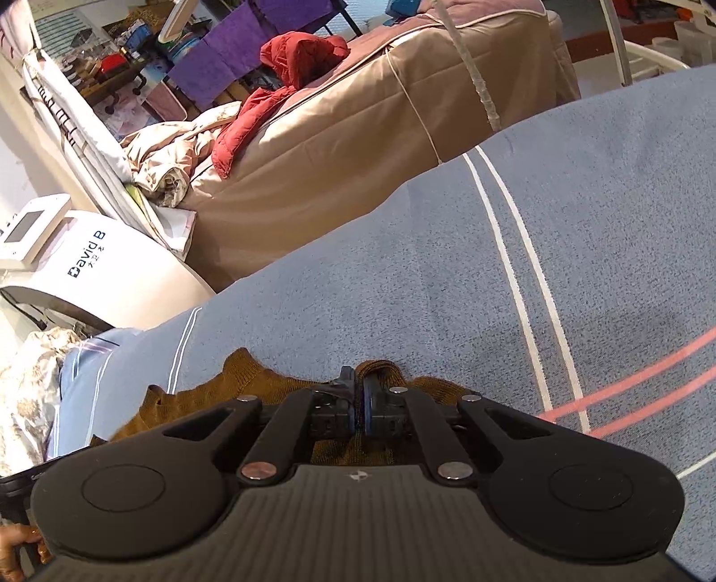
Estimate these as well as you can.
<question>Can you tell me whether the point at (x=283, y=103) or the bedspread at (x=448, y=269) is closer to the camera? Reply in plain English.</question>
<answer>Closer: the bedspread at (x=448, y=269)</answer>
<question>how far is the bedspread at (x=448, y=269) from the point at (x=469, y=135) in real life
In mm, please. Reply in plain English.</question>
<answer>The distance is about 763 mm.</answer>
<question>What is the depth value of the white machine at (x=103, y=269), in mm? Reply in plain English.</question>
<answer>Roughly 741 mm from the viewpoint.</answer>
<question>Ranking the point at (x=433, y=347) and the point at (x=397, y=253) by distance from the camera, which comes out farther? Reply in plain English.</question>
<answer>The point at (x=397, y=253).</answer>
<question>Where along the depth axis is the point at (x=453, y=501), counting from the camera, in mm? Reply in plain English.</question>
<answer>The camera is 47 mm from the point at (x=453, y=501).</answer>
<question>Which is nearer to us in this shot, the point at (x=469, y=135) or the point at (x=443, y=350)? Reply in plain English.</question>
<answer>The point at (x=443, y=350) sits closer.</answer>
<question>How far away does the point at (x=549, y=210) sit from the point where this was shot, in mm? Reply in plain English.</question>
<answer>165 mm from the camera.</answer>
